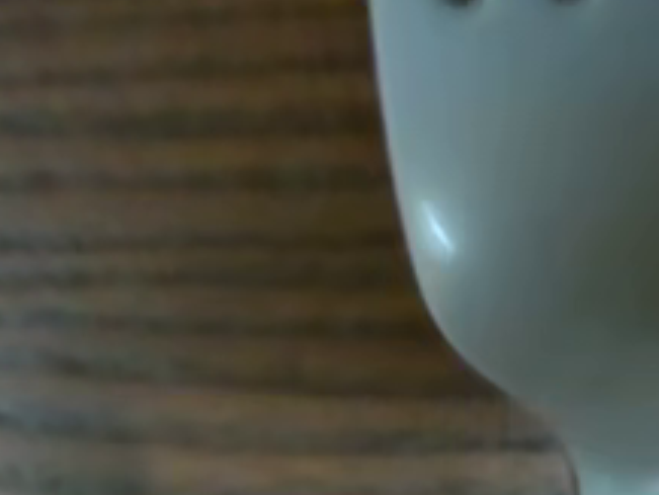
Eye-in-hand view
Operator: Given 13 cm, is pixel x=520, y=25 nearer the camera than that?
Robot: yes
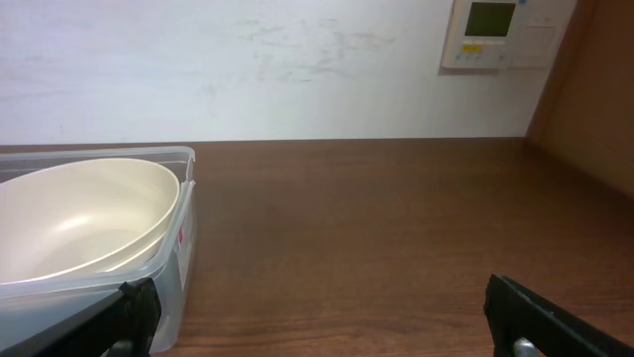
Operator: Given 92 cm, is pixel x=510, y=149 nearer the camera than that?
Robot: yes
